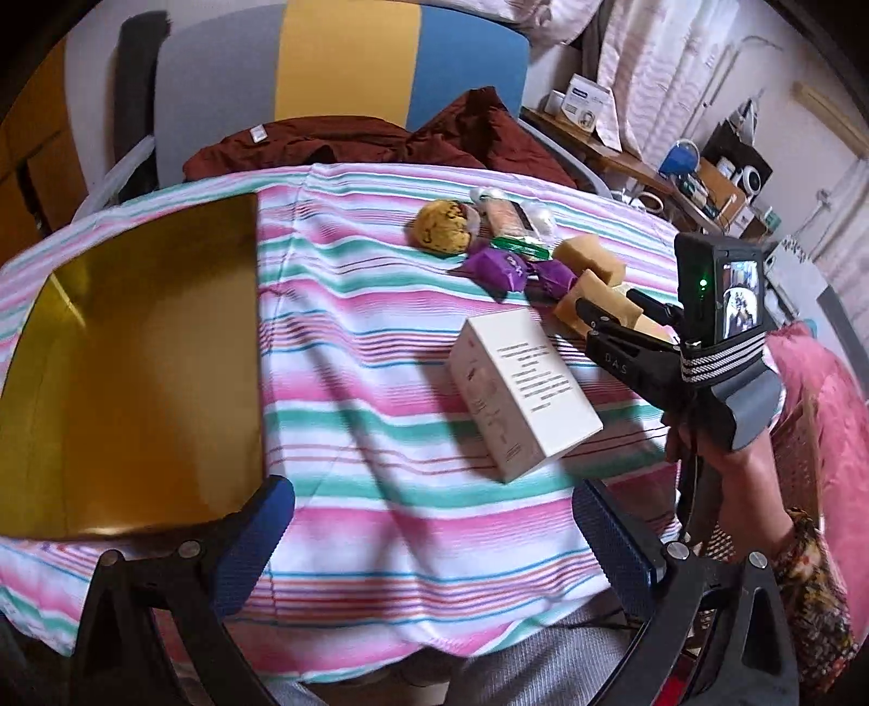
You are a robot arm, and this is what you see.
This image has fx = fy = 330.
### How far should the jaws open to grab the white carton at (x=529, y=408)? (Unit: cm)
6.8

### In this picture, how far from the camera is the dark red garment? (Unit: cm)
70.6

### Based on this photo, what's the distance between the dark red garment at (x=475, y=133) and the white carton at (x=529, y=408)? (Unit: cm)
85.7

### How far away from the viewer does the white carton at (x=529, y=408) sit? (Unit: cm)
17.6

